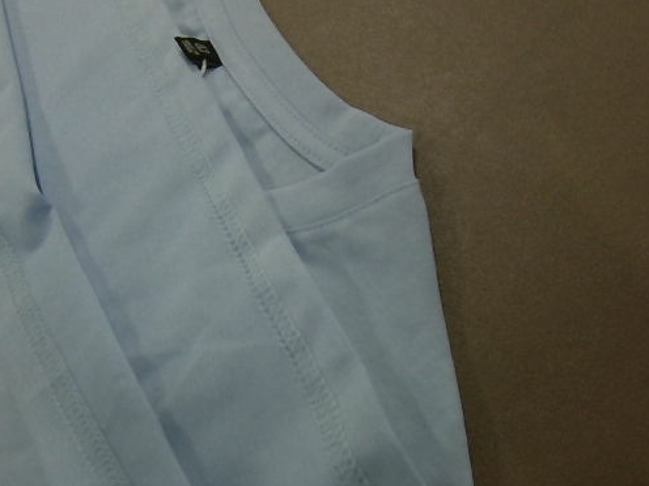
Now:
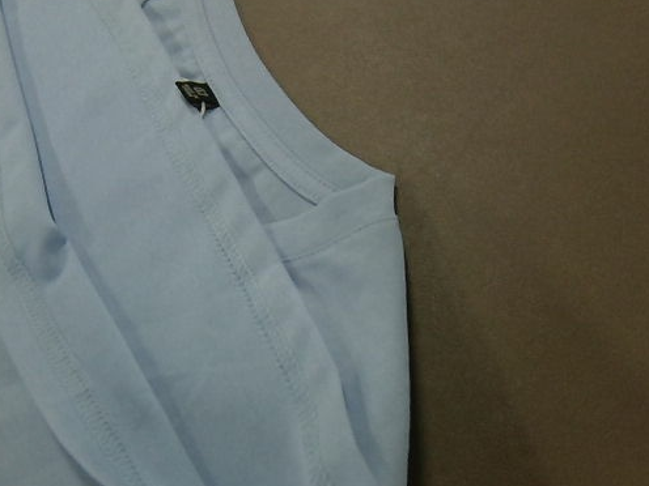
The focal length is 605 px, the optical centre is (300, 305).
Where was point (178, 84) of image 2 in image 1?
[178, 39]
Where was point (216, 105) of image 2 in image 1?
[218, 63]
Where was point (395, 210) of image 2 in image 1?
[415, 174]
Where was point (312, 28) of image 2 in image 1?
out of view
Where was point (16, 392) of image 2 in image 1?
out of view
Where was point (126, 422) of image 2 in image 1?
[109, 407]
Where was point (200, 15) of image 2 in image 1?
out of view
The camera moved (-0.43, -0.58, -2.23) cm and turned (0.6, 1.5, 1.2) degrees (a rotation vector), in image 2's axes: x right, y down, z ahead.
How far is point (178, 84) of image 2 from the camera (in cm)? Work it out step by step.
In image 1: (178, 39)
Lens distortion: small
Corrected for the turn = (178, 39) rotated by (-0.6, -1.5, -1.2) degrees = (157, 48)
Shift in y = 48 − 84 = -36 px
Pixels from centre = 48 − 305 = -257 px
Depth = (focal length × move down − pixels from centre × move ahead) ÷ shift = (605 × (-0.58) − (-257) × (-2.23)) ÷ (-36) = (-350.9 − 573.11) ÷ (-36) = -924.01 ÷ (-36) = 25.7 cm
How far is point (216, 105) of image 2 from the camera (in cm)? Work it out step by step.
In image 1: (218, 63)
Lens distortion: small
Corrected for the turn = (218, 63) rotated by (-0.6, -1.5, -1.2) degrees = (197, 71)
Shift in y = 71 − 105 = -34 px
Pixels from centre = 71 − 305 = -234 px
Depth = (focal length × move down − pixels from centre × move ahead) ÷ shift = (605 × (-0.58) − (-234) × (-2.23)) ÷ (-34) = (-350.9 − 521.82) ÷ (-34) = -872.72 ÷ (-34) = 25.7 cm
